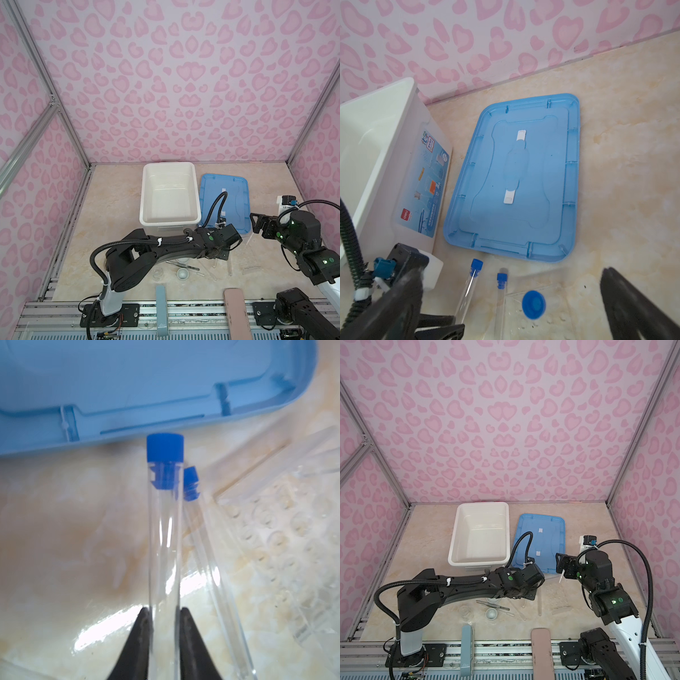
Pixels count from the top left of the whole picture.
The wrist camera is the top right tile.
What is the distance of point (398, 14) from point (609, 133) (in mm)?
555

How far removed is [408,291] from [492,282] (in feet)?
0.837

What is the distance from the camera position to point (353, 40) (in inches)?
20.53

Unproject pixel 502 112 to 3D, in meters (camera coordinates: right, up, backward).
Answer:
(-0.019, 0.137, -0.486)

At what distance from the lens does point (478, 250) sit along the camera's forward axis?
0.326 meters

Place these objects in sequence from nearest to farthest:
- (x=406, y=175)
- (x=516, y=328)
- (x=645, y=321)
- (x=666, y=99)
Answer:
1. (x=645, y=321)
2. (x=516, y=328)
3. (x=406, y=175)
4. (x=666, y=99)

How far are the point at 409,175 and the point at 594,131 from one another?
1.151ft

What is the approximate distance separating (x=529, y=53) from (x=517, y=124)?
215mm

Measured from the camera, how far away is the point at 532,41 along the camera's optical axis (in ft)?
1.628

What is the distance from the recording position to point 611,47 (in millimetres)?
495

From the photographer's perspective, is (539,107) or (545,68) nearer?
(539,107)

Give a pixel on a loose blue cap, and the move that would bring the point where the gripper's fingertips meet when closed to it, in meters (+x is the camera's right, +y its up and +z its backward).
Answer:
(533, 305), offset (0.017, -0.039, -0.040)

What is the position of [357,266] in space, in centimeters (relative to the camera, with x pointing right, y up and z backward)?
(-12.7, -7.6, -15.9)

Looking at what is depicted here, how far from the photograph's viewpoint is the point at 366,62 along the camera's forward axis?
1.864 ft

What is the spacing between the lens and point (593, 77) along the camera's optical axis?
0.445 metres

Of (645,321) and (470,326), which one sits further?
(470,326)

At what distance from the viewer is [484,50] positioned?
1.713 feet

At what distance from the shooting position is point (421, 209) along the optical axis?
1.124 ft
